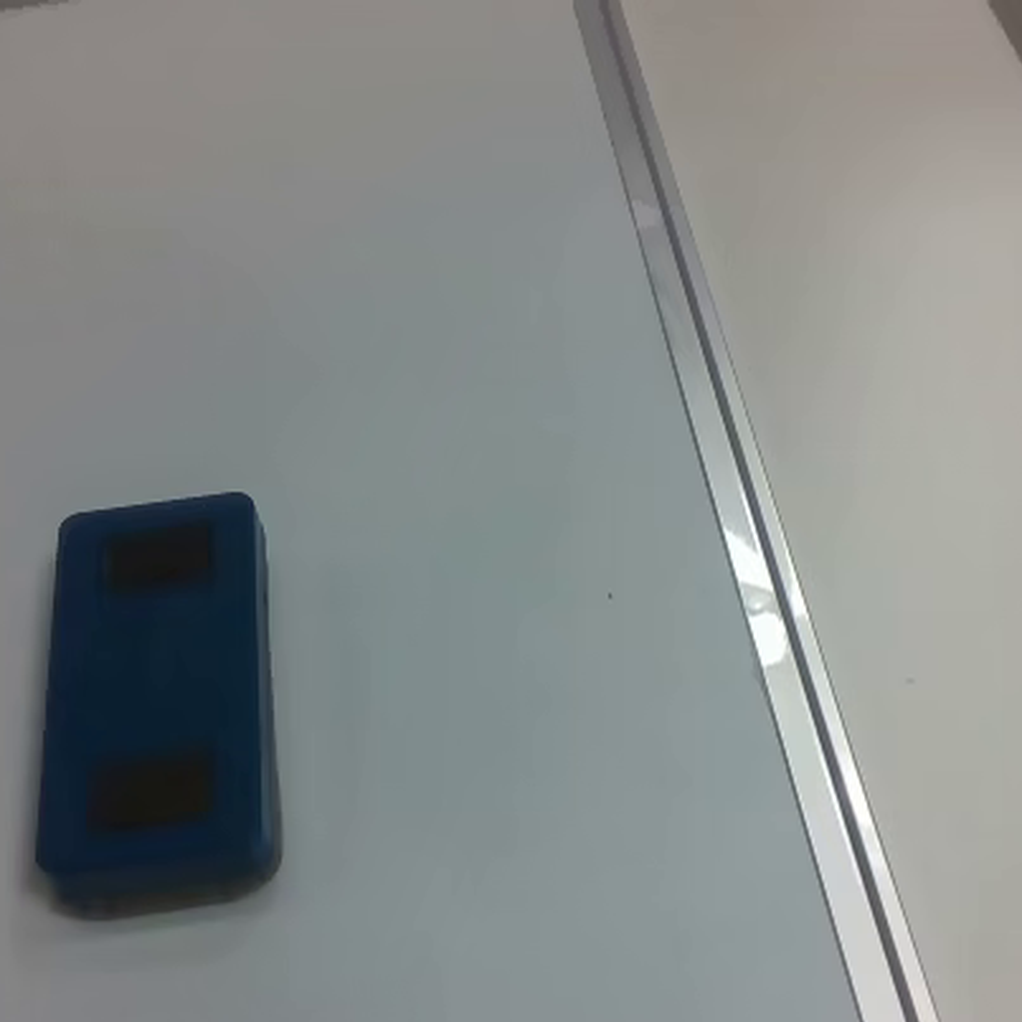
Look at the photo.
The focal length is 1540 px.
For my lab report, what is the width of the eraser? Use millimeters.
Answer:
Around 55mm
